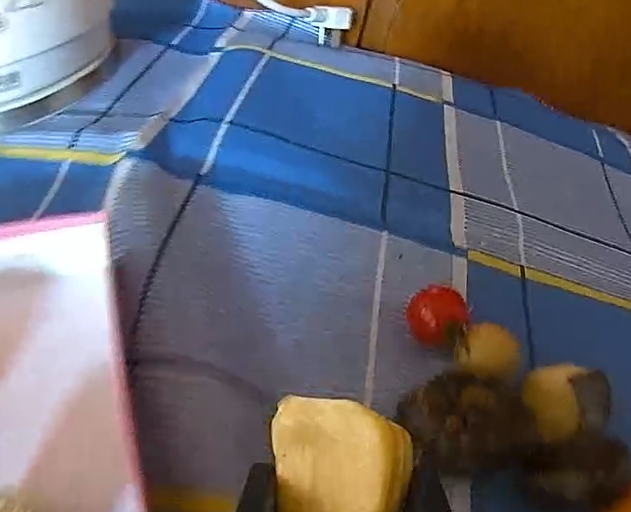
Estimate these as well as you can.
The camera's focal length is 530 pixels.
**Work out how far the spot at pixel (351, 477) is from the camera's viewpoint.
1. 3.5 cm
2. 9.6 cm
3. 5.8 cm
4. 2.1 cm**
2

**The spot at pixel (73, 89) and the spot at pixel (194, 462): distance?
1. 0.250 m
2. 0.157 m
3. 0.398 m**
1

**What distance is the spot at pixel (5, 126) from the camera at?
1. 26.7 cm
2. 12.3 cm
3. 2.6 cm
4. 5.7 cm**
1

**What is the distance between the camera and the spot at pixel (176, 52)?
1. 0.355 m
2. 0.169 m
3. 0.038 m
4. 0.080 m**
1

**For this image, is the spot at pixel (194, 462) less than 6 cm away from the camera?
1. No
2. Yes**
1

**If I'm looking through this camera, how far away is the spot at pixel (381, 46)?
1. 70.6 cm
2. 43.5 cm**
2

